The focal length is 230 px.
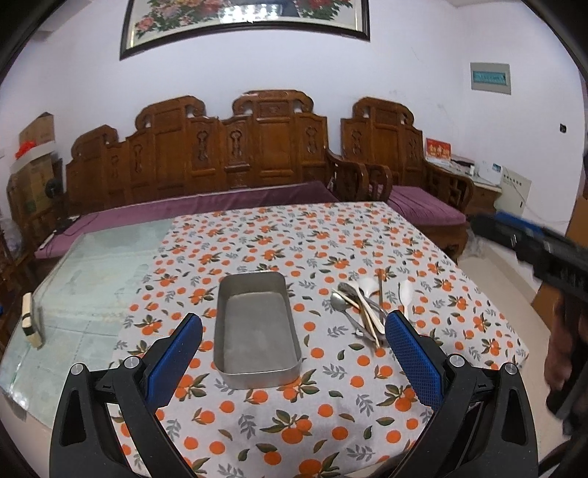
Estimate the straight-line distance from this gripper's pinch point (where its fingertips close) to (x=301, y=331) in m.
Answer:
0.27

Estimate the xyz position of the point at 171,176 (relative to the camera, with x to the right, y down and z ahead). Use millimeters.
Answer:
(-809, -486, 1283)

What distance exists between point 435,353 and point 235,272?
19.04 inches

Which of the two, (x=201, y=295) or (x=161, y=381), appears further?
(x=201, y=295)

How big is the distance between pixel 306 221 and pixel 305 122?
0.94 metres

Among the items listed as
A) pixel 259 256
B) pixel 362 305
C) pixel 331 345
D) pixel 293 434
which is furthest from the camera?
pixel 259 256

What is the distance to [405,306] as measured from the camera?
0.42m

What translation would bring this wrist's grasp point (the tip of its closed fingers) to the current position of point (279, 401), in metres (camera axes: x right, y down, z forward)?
(-0.020, 0.180, 0.139)

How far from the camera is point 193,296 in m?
0.44

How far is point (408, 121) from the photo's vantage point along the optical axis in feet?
4.51

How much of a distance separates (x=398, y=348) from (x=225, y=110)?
1566mm

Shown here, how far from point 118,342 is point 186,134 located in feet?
4.42

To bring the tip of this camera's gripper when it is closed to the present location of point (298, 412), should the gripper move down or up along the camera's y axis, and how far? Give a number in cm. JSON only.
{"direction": "down", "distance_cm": 19.0}

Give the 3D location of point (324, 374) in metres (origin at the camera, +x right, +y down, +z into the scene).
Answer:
(0.047, 0.191, 0.309)

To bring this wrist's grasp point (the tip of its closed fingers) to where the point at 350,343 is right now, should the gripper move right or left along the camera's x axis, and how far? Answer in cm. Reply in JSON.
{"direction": "right", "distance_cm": 9.8}

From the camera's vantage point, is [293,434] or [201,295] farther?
[201,295]

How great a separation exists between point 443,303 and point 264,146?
131.4cm

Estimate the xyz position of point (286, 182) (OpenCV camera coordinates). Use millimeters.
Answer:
(-47, -437, 1425)

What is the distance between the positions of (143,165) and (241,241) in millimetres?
1193

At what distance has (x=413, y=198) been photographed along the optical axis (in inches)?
49.64

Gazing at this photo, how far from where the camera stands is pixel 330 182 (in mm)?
1334

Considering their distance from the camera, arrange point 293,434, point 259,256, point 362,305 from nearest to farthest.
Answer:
point 293,434
point 362,305
point 259,256

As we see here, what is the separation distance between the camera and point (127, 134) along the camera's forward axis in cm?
113.7

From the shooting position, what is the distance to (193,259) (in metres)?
0.55

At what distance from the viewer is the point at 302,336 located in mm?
371

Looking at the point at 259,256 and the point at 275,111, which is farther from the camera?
the point at 275,111

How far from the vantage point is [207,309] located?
415 mm
